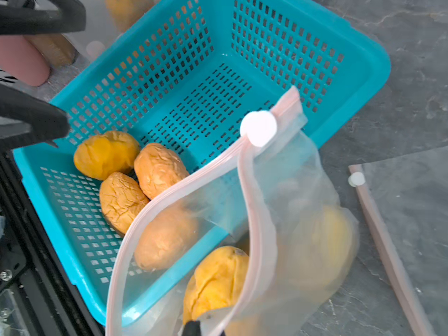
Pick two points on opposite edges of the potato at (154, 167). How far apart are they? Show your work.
Actual span ~ 5.7 cm
Opposite edges: (138, 179), (176, 154)
Apparent span = sqrt((176 - 138)**2 + (179 - 154)**2) = 45 px
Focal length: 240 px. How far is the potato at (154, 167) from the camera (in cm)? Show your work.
Depth = focal length * actual span / apparent span = 240 * 5.7 / 45 = 30.4 cm
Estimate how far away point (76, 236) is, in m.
0.254
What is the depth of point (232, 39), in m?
0.355
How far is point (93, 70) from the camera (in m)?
0.299
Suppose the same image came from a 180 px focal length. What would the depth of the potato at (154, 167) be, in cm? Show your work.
Depth = focal length * actual span / apparent span = 180 * 5.7 / 45 = 22.8 cm
